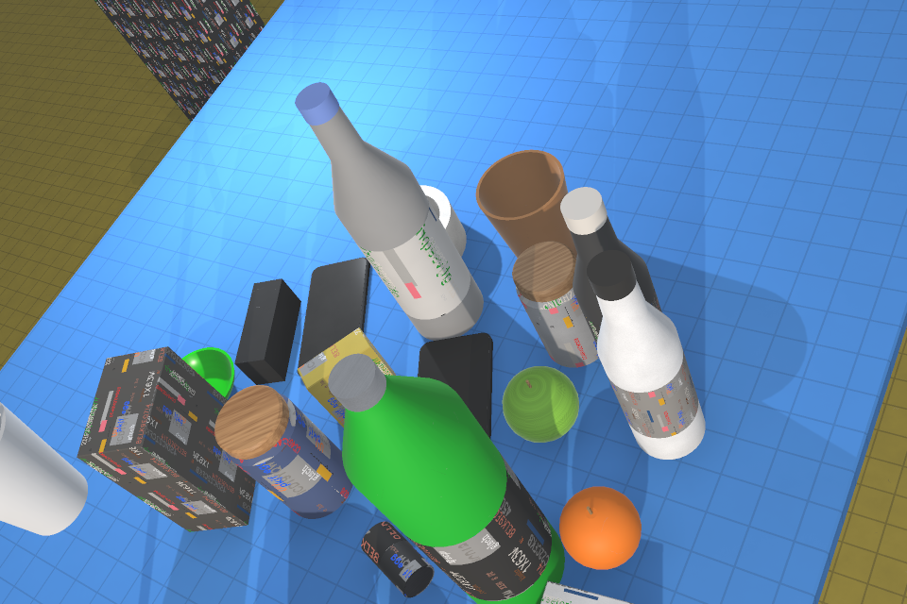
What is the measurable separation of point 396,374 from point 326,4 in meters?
0.68

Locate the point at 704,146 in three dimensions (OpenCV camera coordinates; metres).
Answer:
(0.257, -0.159, 0.954)

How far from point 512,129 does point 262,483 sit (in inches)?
19.74

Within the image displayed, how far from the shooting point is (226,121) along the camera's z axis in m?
1.28

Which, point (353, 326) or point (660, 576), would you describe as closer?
point (660, 576)

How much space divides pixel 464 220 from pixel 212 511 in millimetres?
399

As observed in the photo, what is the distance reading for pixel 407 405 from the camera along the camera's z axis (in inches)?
21.84

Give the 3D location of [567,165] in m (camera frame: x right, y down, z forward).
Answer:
(0.123, -0.148, 1.007)

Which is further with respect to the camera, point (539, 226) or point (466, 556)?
point (539, 226)

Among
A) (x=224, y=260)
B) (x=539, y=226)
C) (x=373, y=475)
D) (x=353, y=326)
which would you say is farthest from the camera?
(x=224, y=260)

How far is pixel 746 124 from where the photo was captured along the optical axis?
3.120 feet

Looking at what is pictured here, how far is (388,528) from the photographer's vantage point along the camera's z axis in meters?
0.80

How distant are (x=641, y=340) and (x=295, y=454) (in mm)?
312

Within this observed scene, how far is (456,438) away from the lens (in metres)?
0.57

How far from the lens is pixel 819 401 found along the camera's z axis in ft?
2.48

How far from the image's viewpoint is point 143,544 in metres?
0.92

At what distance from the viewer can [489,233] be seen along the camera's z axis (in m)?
0.99
